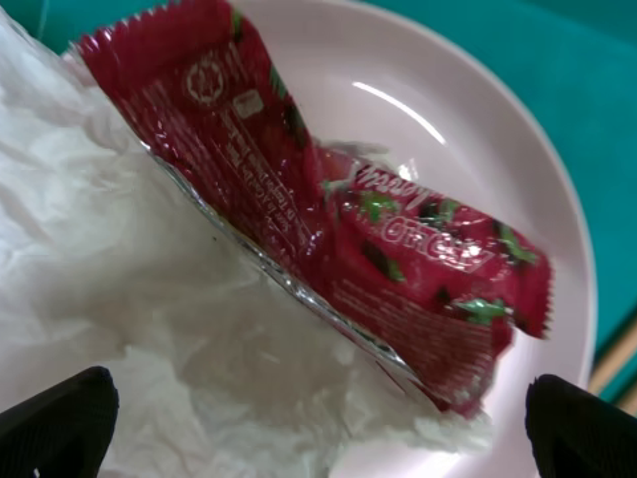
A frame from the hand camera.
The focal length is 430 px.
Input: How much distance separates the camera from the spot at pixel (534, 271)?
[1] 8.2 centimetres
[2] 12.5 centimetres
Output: 2
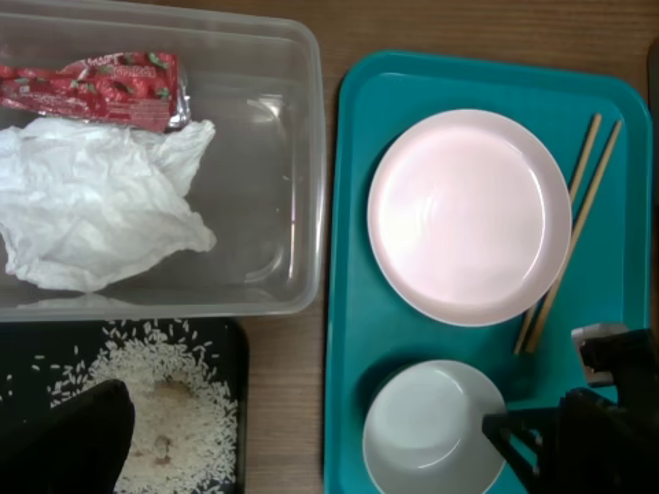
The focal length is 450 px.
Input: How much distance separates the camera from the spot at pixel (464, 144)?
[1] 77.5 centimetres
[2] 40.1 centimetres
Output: 2
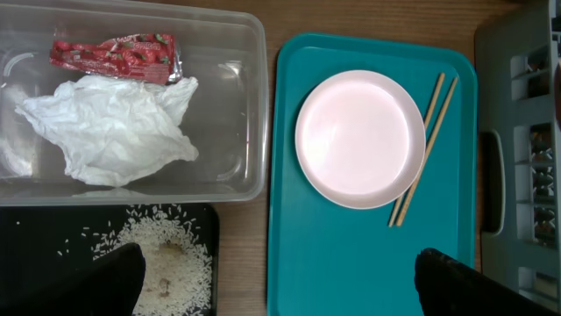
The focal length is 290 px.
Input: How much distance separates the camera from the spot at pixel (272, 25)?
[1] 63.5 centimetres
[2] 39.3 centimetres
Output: 2
